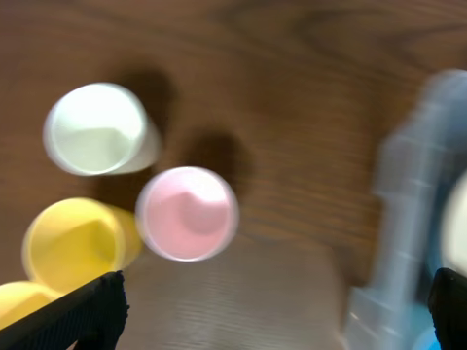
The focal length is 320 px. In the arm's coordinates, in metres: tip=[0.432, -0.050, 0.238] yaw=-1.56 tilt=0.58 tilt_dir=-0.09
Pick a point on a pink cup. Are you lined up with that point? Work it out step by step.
Pink cup: at (186, 208)
Going straight down, the gripper lands at: (255, 235)
Gap right in the image ≈ -0.074 m
Gap up in the image ≈ 0.028 m
Image right, in the arm's axes = (cos(yaw), sin(yaw)) = (cos(-1.56), sin(-1.56)) = (0.011, -1.000)
Image up, in the arm's axes = (-sin(yaw), cos(yaw)) = (1.000, 0.011)
Move = gap right · image right + gap up · image up = -0.074 · (0.011, -1.000) + 0.028 · (1.000, 0.011) = (0.027, 0.074) m
Goal = tip + move = (0.432, -0.050) + (0.027, 0.074) = (0.459, 0.024) m
Length of the move = √(0.027² + 0.074²) = 0.079 m
Lined up (within 0.02 m)? 0.079 ≥ 0.02, so no
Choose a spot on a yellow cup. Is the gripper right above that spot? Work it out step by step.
Yellow cup: at (82, 242)
Going straight down, the gripper lands at: (255, 235)
Gap right in the image ≈ -0.170 m
Gap up in the image ≈ -0.007 m
Image right, in the arm's axes = (cos(yaw), sin(yaw)) = (cos(-1.56), sin(-1.56)) = (0.011, -1.000)
Image up, in the arm's axes = (-sin(yaw), cos(yaw)) = (1.000, 0.011)
Move = gap right · image right + gap up · image up = -0.170 · (0.011, -1.000) + (-0.007) · (1.000, 0.011) = (-0.009, 0.170) m
Goal = tip + move = (0.432, -0.050) + (-0.009, 0.170) = (0.423, 0.120) m
Length of the move = √((-0.009)² + 0.170²) = 0.170 m
Lined up (within 0.02 m)? 0.170 ≥ 0.02, so no
